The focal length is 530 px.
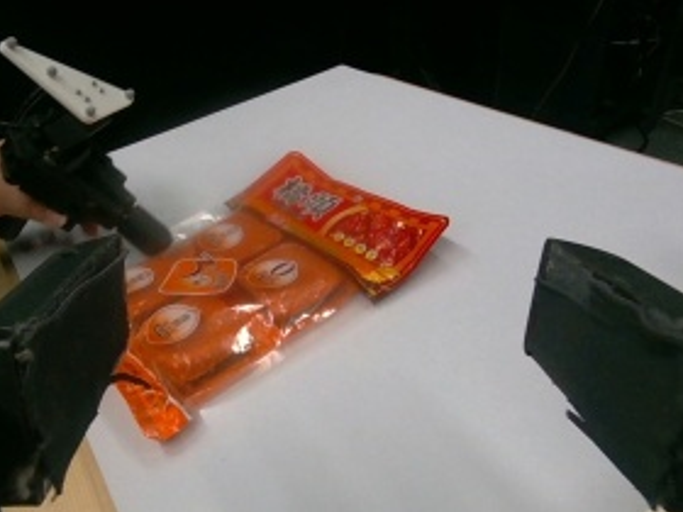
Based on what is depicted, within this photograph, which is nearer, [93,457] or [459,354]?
[93,457]

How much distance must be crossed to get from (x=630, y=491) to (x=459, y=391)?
87mm

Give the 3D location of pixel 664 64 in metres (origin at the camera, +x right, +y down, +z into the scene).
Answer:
(0.862, -0.517, 1.525)

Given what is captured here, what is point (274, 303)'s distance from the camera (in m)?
0.35

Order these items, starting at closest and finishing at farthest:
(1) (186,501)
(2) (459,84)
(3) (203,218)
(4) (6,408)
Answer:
(4) (6,408), (1) (186,501), (3) (203,218), (2) (459,84)

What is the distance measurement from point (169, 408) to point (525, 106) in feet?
5.22

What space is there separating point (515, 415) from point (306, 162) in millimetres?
277

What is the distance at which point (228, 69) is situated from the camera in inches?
53.60

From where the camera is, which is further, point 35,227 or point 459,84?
point 459,84

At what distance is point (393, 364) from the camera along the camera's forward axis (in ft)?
1.08

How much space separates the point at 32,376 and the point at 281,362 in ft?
0.91

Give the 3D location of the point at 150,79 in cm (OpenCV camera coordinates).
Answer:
(-46.2, -42.8, 122.5)

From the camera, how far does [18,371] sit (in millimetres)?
59

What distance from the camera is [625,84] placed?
1.75 m

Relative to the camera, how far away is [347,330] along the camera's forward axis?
1.161 ft

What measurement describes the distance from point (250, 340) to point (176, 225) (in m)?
0.17

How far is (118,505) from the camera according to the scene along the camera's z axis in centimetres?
26.3

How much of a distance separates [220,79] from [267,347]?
46.35 inches

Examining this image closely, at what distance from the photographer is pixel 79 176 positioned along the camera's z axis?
0.37 meters

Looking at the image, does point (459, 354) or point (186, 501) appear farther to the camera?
point (459, 354)

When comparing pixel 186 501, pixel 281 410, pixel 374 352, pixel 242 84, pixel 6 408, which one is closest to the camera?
pixel 6 408

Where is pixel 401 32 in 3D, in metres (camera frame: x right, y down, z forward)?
(0.175, -0.667, 1.599)

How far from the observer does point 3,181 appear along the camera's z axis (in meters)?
0.36
